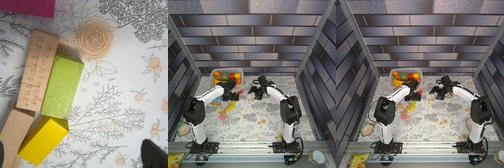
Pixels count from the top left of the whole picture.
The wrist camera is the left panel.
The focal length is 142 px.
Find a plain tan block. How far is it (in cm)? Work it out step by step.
Pixel: (16, 132)
Opposite edges: (1, 133), (21, 142)
Apparent size = √((21 - 1)² + (142 - 133)²) = 22 px
Physical size ≈ 2.4 cm
Distance from the camera = focal length · physical size / apparent size = 142 · 2.4 / 22 = 15.5 cm
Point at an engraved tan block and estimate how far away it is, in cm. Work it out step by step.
Pixel: (35, 71)
Opposite edges: (27, 110), (46, 32)
Apparent size = √((46 - 27)² + (110 - 32)²) = 80 px
Physical size ≈ 7.5 cm
Distance from the camera = focal length · physical size / apparent size = 142 · 7.5 / 80 = 13.3 cm
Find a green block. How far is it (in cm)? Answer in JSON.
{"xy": [62, 85], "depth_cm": 14.1}
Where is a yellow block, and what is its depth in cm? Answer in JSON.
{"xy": [43, 141], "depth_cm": 15.8}
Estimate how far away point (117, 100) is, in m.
0.170
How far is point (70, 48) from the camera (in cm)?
14.7
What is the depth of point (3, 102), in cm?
15.5
